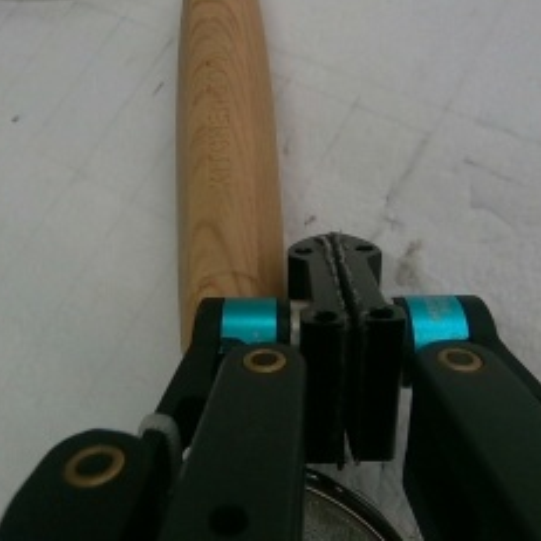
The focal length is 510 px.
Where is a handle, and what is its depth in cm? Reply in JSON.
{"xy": [230, 218], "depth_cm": 10.6}
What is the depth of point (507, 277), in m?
0.11
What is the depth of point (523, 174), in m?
0.11
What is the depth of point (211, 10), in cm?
12.8
